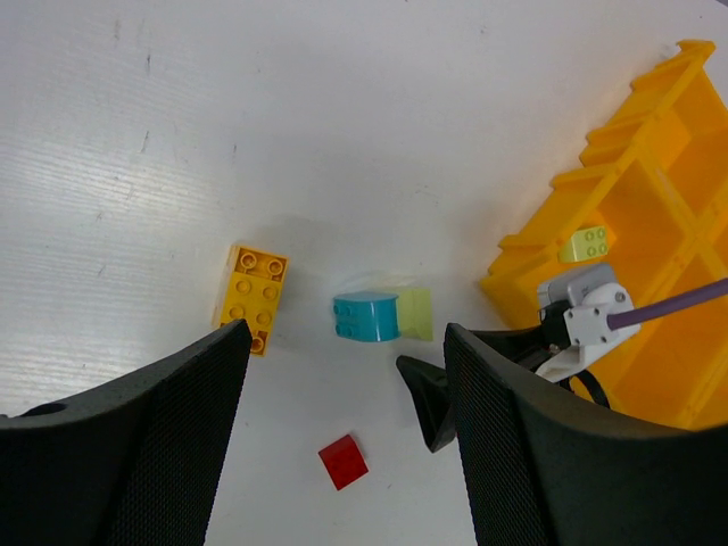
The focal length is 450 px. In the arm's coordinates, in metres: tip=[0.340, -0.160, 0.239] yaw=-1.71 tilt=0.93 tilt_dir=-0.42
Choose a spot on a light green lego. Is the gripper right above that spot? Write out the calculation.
Light green lego: pixel (415, 300)
Where the gripper would land: (278, 302)
Gap right in the image ≈ 0.126 m
Gap up in the image ≈ -0.005 m
Image right, in the arm's axes = (cos(yaw), sin(yaw)) = (cos(-1.71), sin(-1.71)) = (-0.139, -0.990)
Image up, in the arm's axes = (-sin(yaw), cos(yaw)) = (0.990, -0.139)
Move = gap right · image right + gap up · image up = 0.126 · (-0.139, -0.990) + (-0.005) · (0.990, -0.139) = (-0.022, -0.124) m
Goal = tip + move = (0.340, -0.160) + (-0.022, -0.124) = (0.318, -0.284) m
Length of the move = √((-0.022)² + (-0.124)²) = 0.126 m
Lined up (within 0.02 m)? 0.126 ≥ 0.02, so no
